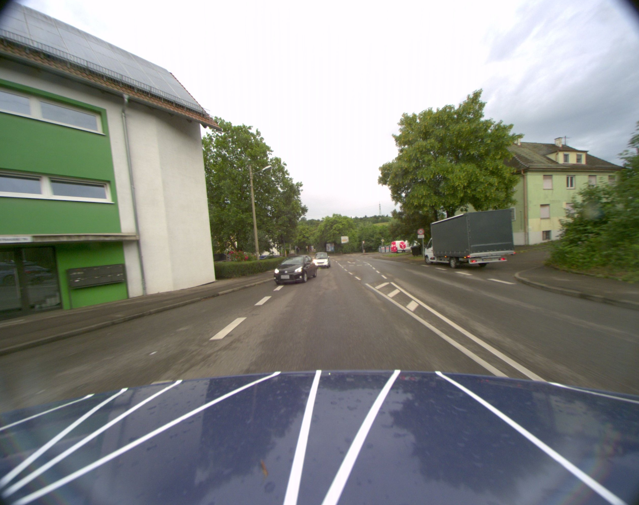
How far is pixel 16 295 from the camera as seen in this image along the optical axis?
920 centimetres

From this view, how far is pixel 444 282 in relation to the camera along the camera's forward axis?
35.2ft

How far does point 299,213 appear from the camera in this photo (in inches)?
1057

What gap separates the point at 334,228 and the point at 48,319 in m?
56.2

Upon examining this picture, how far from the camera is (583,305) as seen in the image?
595cm

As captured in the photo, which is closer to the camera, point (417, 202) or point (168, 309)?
point (168, 309)

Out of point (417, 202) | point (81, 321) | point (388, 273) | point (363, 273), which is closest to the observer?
point (81, 321)

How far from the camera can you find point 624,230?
7450 millimetres

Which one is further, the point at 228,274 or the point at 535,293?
the point at 228,274

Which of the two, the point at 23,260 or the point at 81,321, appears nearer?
the point at 81,321

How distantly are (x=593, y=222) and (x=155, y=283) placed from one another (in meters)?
19.4

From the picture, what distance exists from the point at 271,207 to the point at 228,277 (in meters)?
18.1

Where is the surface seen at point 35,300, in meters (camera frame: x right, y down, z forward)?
(-11.67, 1.98, 9.54)

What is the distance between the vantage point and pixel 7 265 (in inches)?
357

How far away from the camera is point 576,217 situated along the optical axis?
1086cm

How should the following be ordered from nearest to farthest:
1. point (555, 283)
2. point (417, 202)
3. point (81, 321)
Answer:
point (81, 321) → point (555, 283) → point (417, 202)

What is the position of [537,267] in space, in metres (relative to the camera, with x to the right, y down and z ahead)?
(12.10, 0.84, 12.93)

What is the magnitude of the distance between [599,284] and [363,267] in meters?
14.5

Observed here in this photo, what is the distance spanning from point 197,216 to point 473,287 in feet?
45.1

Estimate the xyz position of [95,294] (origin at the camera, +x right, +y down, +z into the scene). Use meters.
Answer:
(-8.70, 1.64, 9.03)

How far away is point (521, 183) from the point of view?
74.9ft

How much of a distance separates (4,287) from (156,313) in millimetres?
5119

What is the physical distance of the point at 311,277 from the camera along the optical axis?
13.6 meters
